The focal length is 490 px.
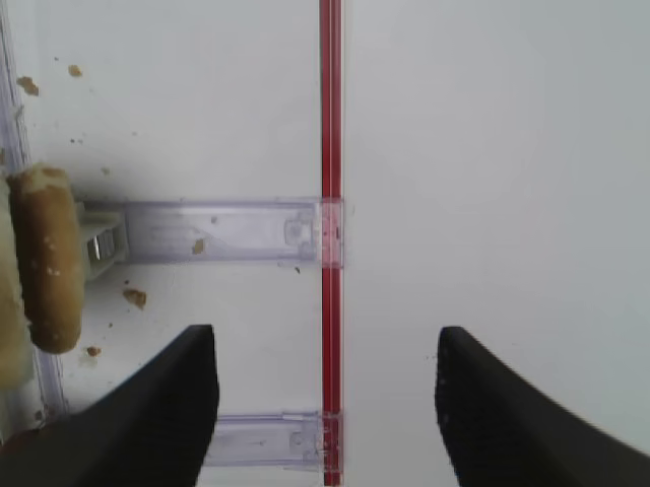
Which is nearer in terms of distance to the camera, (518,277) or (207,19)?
(207,19)

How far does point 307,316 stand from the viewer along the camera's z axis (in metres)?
0.285

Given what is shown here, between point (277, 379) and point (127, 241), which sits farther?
point (277, 379)

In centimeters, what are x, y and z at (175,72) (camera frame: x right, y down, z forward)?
(-7.6, -7.8, 24.8)

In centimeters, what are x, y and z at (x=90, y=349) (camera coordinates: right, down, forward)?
(-13.7, 7.0, 28.9)

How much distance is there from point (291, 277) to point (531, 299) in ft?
0.449

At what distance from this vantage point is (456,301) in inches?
11.16

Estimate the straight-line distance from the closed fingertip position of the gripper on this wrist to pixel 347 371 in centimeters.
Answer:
18.4

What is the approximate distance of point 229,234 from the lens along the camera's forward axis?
10.66 inches

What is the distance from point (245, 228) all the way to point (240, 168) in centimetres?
3.3

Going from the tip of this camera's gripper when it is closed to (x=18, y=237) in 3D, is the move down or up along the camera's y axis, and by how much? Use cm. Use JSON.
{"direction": "up", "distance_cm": 2.9}

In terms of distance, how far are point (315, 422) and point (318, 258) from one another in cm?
10.6

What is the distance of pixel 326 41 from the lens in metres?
0.245

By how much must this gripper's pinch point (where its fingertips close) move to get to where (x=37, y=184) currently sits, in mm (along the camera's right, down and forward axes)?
(-115, -50, 78)

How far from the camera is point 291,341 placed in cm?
28.9

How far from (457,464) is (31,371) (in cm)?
16.8

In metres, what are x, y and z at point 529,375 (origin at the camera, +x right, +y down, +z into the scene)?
(0.120, 0.088, 0.297)

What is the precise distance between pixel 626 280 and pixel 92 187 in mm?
296

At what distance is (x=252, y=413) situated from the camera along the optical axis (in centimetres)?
30.1

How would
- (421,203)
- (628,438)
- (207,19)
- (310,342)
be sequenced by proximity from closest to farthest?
(207,19), (421,203), (310,342), (628,438)

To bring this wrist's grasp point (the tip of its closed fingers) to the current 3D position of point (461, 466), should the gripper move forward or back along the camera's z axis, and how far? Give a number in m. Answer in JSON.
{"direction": "back", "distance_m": 0.018}

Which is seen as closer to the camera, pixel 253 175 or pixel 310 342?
pixel 253 175

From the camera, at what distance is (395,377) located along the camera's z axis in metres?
0.297

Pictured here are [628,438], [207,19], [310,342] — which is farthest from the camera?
[628,438]

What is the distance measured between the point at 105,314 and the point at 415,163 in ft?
0.632

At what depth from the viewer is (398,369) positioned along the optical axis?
29.5 centimetres

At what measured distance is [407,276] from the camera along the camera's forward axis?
10.98 inches
